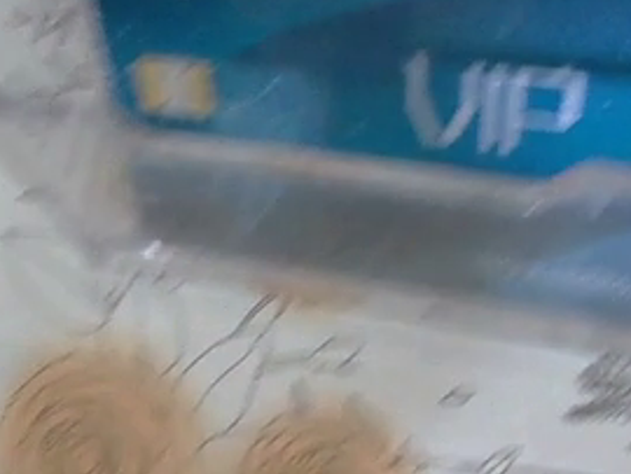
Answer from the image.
| sensor-to-point column 564, row 314 distance | 0.140 m |
| depth reading for point column 248, row 94 | 0.126 m |
| camera depth of point column 59, row 101 | 0.165 m |
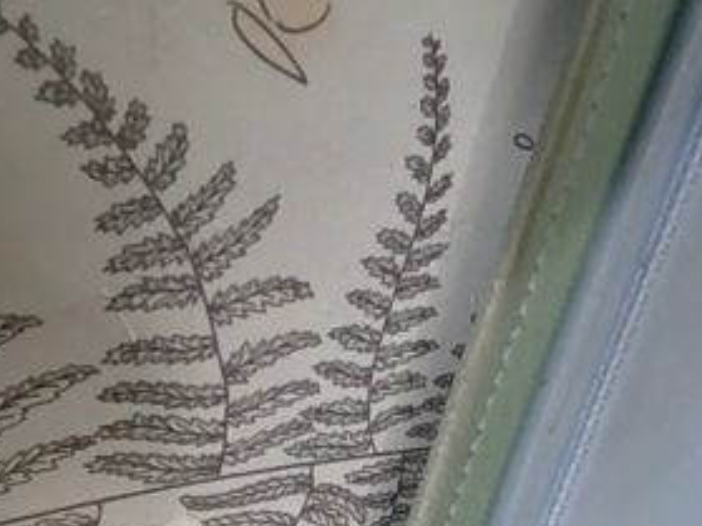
| sensor-to-point column 257, row 383 distance | 0.101 m |
| depth reading for point column 134, row 71 | 0.081 m |
| camera depth of point column 8, row 320 | 0.083 m |
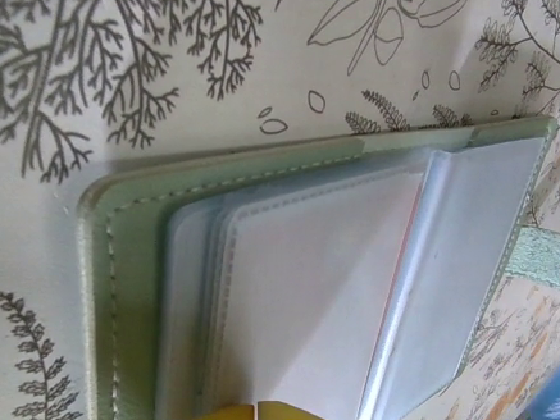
| sensor-to-point column 108, row 86 distance | 0.061 m |
| depth reading for point column 488, row 391 | 0.292 m |
| camera depth of point column 59, row 305 | 0.067 m |
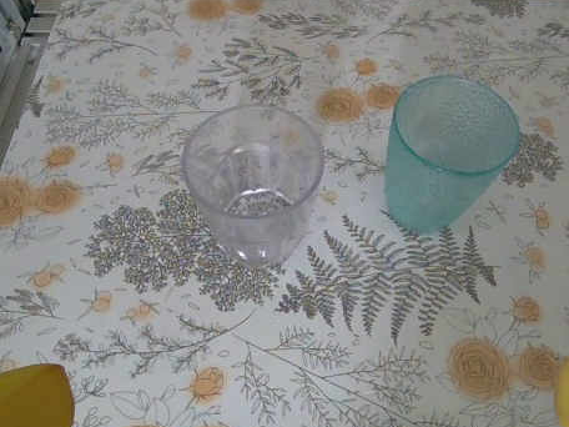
| sensor-to-point column 185, row 351 distance | 0.322 m |
| depth reading for point column 424, row 242 | 0.358 m |
| camera depth of point column 363, row 184 | 0.385 m |
